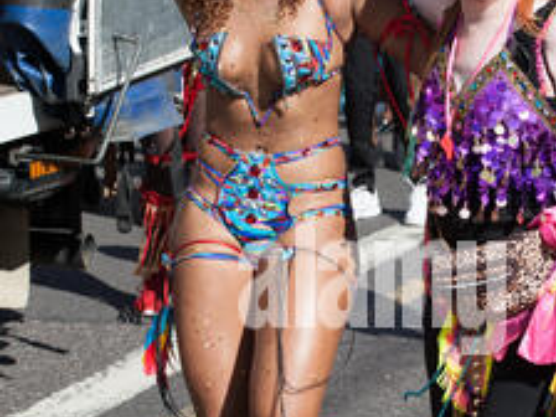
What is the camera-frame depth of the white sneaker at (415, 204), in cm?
882.8
